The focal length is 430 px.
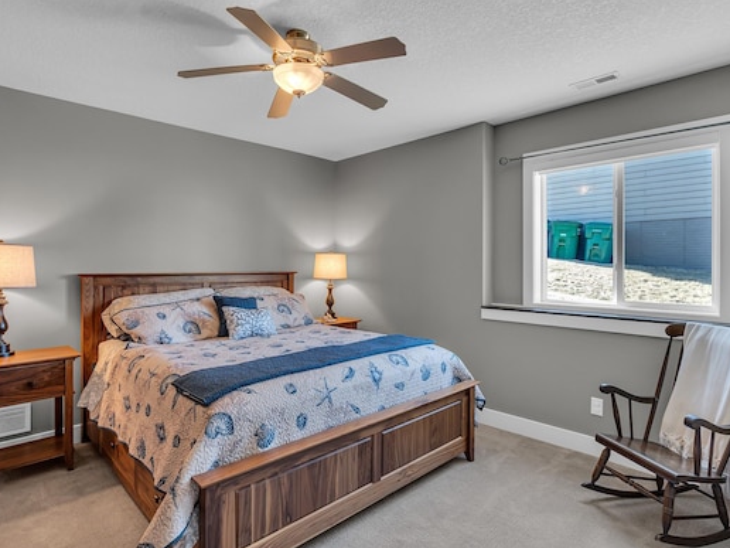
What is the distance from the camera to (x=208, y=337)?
3293mm

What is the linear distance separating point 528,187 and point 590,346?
4.42ft

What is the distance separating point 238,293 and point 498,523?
260 centimetres

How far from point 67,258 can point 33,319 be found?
49cm

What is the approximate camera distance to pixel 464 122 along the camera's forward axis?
12.2 feet

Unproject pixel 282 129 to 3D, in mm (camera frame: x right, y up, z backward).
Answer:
(-754, 1313, -3940)

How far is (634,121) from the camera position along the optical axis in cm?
305

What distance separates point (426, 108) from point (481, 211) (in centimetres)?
99

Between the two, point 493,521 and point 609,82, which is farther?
point 609,82

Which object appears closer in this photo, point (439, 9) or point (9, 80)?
point (439, 9)

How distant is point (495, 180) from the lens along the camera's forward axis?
3834 millimetres

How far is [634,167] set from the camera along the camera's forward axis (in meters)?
3.11

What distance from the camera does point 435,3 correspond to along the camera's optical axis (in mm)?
2047

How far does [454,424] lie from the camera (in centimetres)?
292

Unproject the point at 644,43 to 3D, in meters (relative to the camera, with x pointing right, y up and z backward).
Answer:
(1.54, 1.27, -2.41)

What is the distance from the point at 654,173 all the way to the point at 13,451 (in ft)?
15.4

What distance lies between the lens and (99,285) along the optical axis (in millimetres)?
3333

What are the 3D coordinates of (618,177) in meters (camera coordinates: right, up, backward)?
(1.85, 0.70, -3.18)

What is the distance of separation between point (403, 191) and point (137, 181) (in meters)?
2.42

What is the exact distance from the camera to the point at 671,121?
9.49ft

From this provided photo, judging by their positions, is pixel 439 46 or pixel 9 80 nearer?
pixel 439 46
